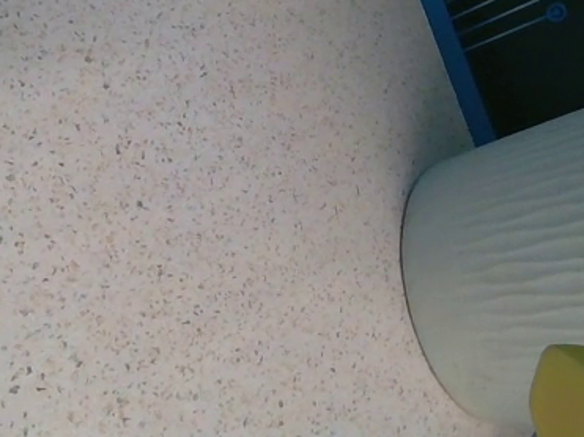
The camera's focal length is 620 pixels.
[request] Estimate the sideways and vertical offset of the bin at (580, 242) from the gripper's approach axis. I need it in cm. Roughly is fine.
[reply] It's 21cm right and 14cm down in the gripper's frame.
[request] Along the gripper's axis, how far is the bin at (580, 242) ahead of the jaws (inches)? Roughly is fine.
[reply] 9in ahead.
